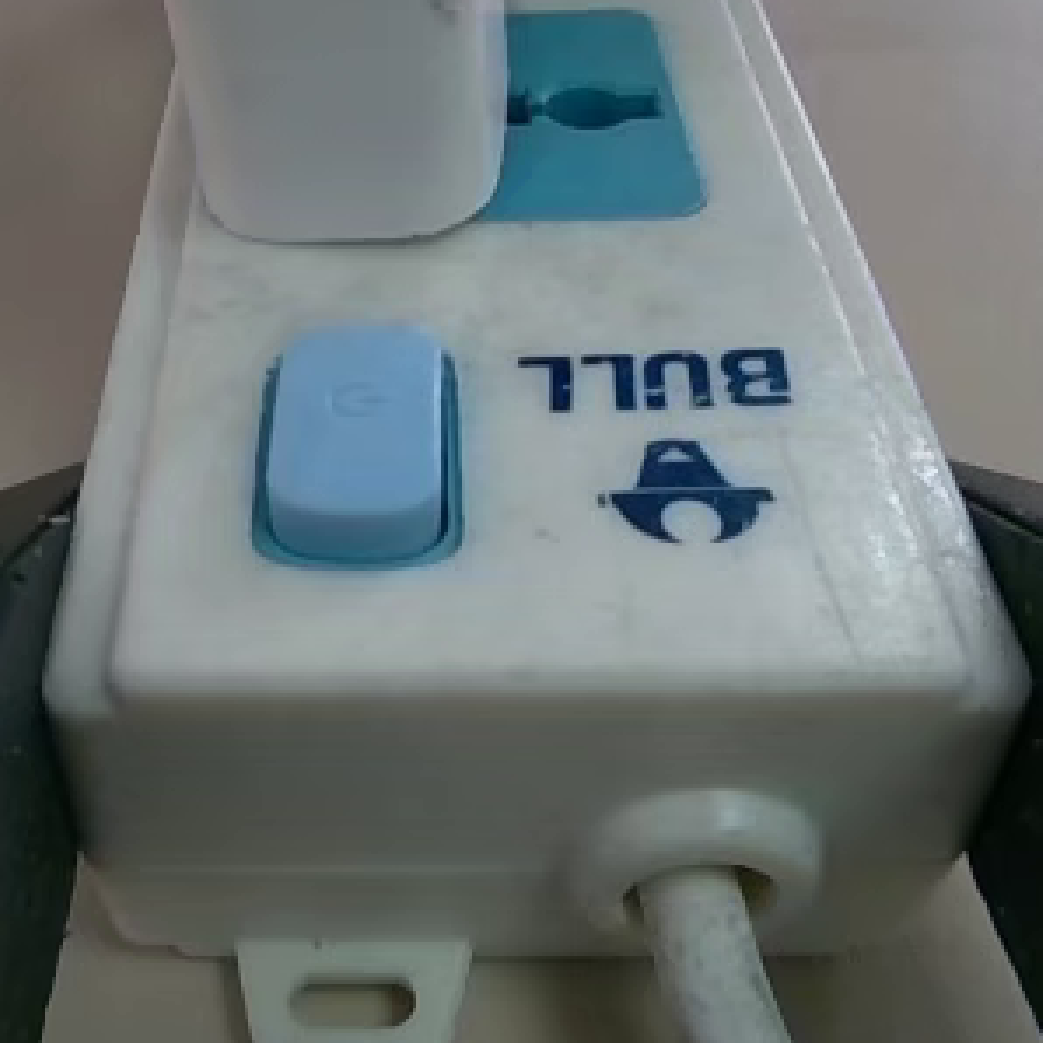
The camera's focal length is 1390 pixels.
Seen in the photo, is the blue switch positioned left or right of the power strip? left
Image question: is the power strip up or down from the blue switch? down
